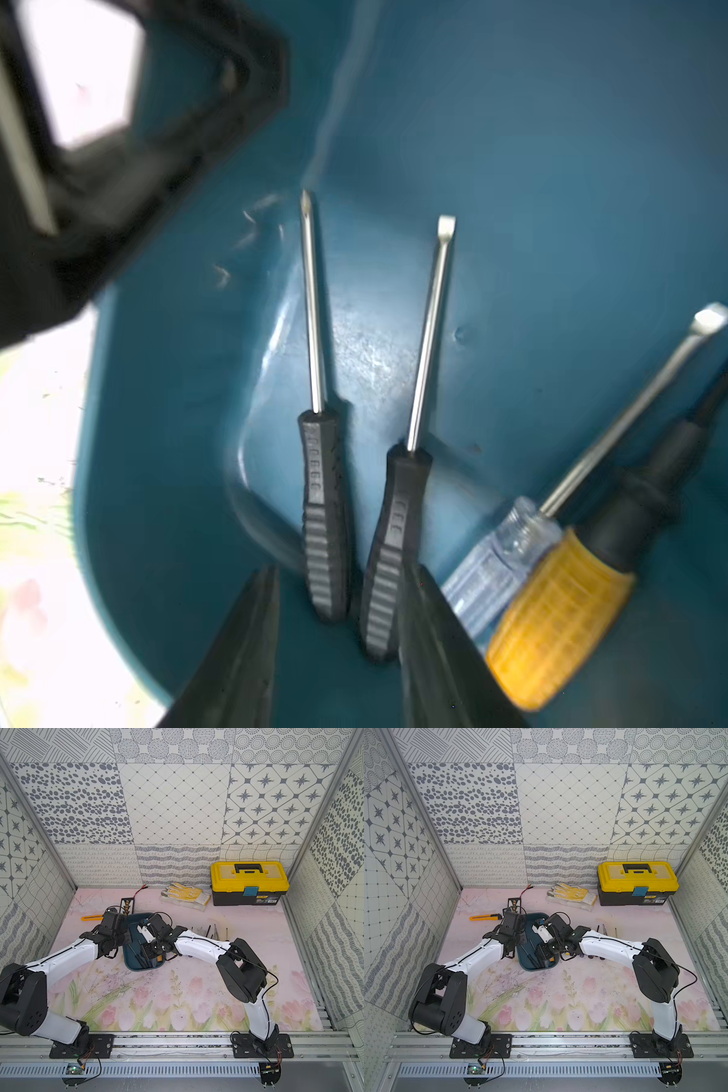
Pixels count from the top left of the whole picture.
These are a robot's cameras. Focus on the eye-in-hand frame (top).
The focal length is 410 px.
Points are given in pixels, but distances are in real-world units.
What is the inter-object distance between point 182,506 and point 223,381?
0.044 m

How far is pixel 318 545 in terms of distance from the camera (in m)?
0.142

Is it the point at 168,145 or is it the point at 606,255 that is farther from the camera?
the point at 606,255

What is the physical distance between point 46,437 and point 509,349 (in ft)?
0.893

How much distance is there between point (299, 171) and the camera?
0.432ft

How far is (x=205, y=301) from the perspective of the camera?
12.4 cm

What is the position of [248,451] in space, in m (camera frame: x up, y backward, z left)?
(-0.032, -0.160, 0.047)

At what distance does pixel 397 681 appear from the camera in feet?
0.467

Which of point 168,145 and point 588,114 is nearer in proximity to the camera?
point 168,145

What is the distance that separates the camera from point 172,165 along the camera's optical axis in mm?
81

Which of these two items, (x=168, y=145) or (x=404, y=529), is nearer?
(x=168, y=145)

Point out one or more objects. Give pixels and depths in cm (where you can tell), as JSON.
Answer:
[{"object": "clear-handled screwdriver", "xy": [494, 569]}, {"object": "storage box", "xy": [576, 158], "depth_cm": 11.8}, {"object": "yellow-handled screwdriver", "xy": [570, 597], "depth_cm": 12.1}, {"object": "cross-tip screwdriver", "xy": [323, 504], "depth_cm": 14.0}, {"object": "flat-tip screwdriver", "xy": [394, 523], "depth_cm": 13.6}]

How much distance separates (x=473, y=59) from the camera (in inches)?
4.71

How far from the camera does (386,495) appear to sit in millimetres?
137

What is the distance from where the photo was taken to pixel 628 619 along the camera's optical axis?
12.5 centimetres

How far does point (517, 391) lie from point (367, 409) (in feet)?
0.163

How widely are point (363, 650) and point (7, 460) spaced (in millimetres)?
260

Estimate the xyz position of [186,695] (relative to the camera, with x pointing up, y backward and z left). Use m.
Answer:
(-0.046, -0.059, 0.027)
